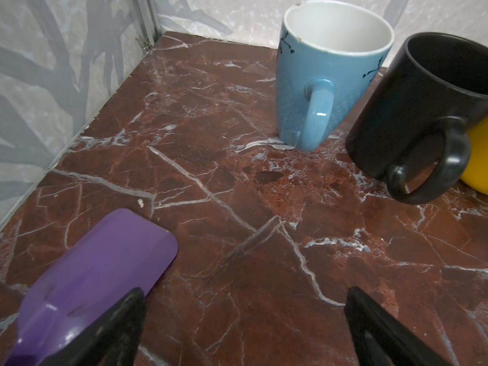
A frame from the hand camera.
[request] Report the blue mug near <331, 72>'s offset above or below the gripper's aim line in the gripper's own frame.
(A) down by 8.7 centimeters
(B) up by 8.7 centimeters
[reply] (B)
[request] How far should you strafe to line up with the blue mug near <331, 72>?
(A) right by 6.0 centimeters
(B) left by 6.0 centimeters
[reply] (A)
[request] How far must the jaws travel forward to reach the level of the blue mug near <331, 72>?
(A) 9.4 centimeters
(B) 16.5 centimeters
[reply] (A)
